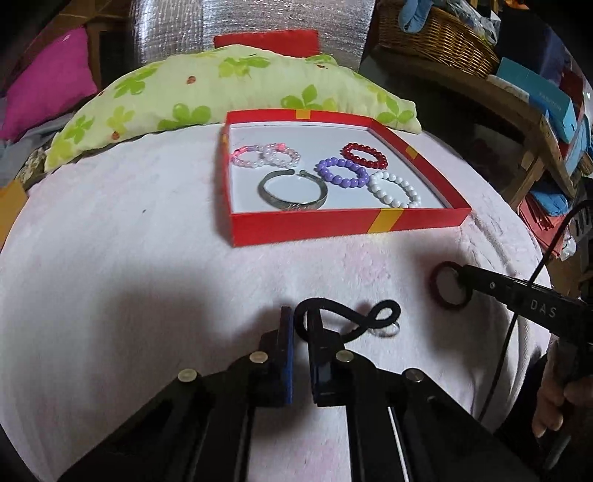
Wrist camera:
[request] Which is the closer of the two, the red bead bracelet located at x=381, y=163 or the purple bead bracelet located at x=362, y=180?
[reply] Comparing the red bead bracelet located at x=381, y=163 with the purple bead bracelet located at x=362, y=180, the nearer to the camera is the purple bead bracelet.
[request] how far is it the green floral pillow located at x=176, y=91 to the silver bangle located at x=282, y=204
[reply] The distance of the green floral pillow located at x=176, y=91 from the silver bangle located at x=282, y=204 is about 32.8 cm.
